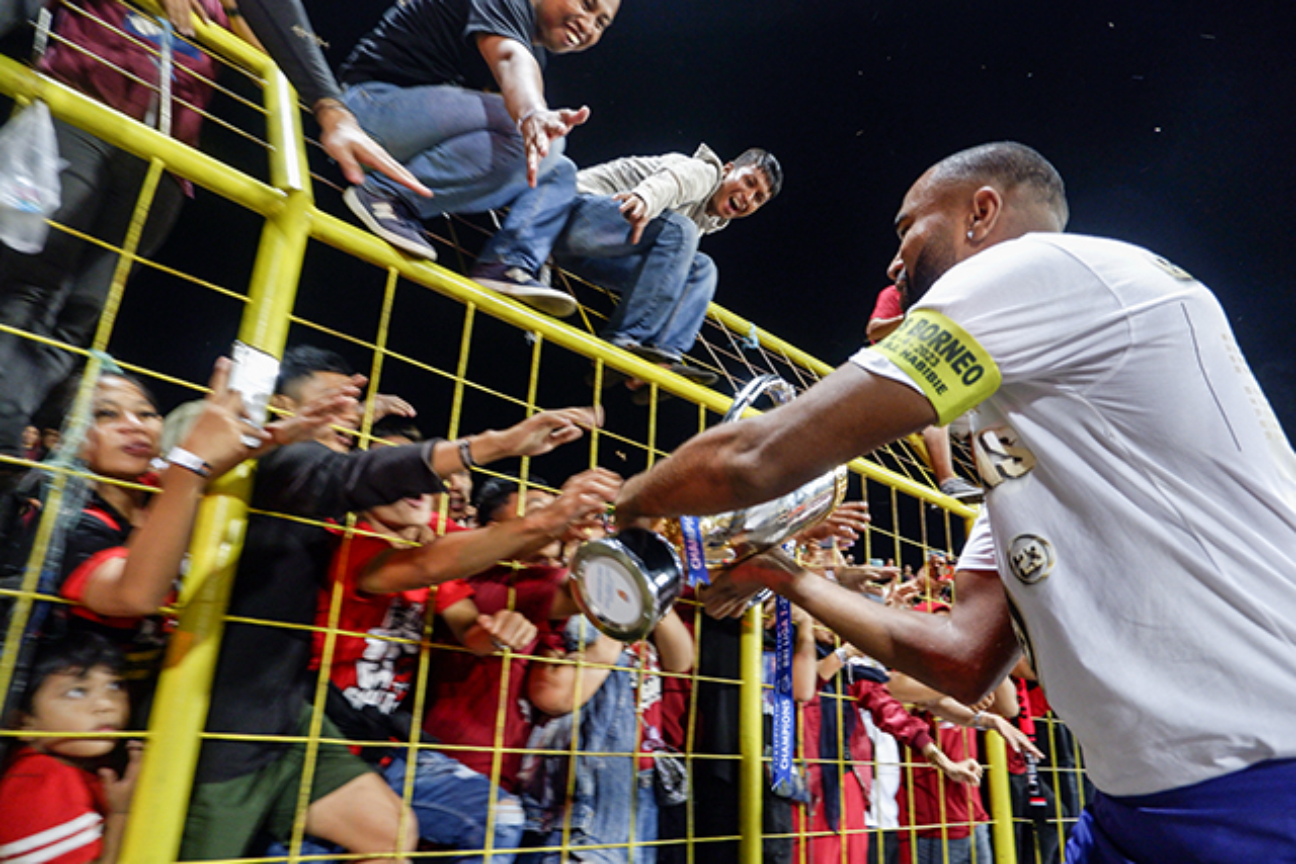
(1) Along whichever side is longest, how long is the smartphone near (254, 383)? I need it in feet.
Solution: 0.5 feet.
(2) Width across the smartphone near (254, 383), please. I need it in feet.
Solution: 0.2 feet.
(3) Camera-to-blue ribbon on trophy near (782, 695) range? I need it in feet.
Solution: 5.6 feet.
